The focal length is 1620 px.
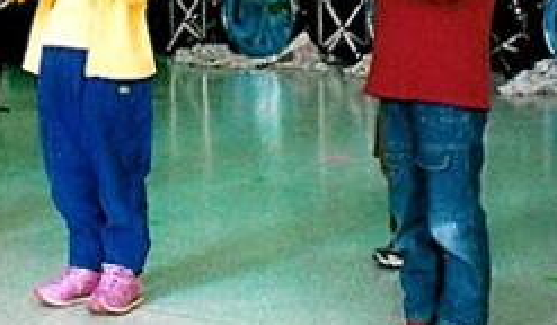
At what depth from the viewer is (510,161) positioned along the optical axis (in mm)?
6249

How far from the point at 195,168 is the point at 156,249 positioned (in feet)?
5.05

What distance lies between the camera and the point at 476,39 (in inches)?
131

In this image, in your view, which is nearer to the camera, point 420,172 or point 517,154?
point 420,172

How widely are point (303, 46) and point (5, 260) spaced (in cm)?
618

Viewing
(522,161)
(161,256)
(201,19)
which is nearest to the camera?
(161,256)

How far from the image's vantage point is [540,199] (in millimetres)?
5400

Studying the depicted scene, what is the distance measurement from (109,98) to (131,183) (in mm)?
228

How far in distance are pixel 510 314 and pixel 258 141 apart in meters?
3.19

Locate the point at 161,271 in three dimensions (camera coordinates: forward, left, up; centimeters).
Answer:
(441, 32, -30)

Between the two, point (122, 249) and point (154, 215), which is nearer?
point (122, 249)

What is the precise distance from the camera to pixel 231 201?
5.47 metres

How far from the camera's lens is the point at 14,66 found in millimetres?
10901

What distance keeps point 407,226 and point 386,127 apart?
212 millimetres

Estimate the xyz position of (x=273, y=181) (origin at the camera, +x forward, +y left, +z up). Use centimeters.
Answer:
(587, 2, -7)

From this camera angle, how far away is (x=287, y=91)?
901 centimetres

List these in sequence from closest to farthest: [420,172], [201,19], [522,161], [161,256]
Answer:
[420,172], [161,256], [522,161], [201,19]

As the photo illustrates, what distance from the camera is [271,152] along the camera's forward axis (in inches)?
260

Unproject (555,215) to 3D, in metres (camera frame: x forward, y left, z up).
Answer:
(5.12, -0.87, -0.17)

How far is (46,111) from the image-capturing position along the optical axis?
3.91m

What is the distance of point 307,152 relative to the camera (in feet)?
21.6

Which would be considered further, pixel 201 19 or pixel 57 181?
pixel 201 19

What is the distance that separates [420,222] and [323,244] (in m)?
1.35
